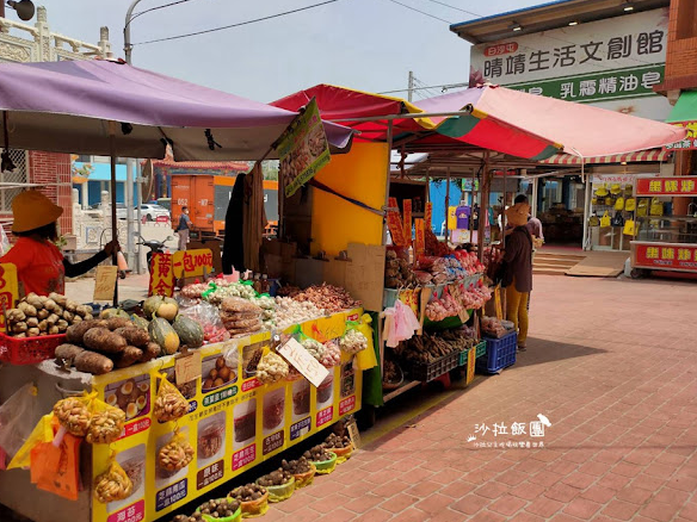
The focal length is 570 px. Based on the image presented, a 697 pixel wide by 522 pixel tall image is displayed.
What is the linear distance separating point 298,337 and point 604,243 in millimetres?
18630

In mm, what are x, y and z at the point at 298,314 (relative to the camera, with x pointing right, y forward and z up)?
(-384, 4433, -413)

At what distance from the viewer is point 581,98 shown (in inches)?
804

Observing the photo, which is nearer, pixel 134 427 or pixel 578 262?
pixel 134 427

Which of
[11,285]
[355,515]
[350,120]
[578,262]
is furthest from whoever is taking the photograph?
[578,262]

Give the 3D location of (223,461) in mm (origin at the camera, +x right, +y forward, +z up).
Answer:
(-806, 3693, -1301)

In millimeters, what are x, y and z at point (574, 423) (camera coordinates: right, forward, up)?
(2113, 5299, -1522)

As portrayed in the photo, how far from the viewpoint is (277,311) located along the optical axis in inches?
175

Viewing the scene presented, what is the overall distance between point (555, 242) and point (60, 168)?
1848 centimetres

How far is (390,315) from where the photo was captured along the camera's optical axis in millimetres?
5034

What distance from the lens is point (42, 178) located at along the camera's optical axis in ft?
48.3

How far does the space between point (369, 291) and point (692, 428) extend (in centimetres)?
323

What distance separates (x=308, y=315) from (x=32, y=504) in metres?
2.14

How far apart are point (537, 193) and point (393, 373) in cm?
2007

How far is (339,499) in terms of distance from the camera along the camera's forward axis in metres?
3.85

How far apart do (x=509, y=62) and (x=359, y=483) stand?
21374mm

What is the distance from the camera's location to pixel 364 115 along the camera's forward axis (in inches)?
197

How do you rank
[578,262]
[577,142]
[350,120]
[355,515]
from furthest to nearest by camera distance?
[578,262]
[577,142]
[350,120]
[355,515]

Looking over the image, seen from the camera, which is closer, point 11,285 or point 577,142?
point 11,285

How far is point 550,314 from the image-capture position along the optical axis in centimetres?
1078

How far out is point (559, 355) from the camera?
7.74 metres

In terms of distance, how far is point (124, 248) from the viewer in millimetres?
17731
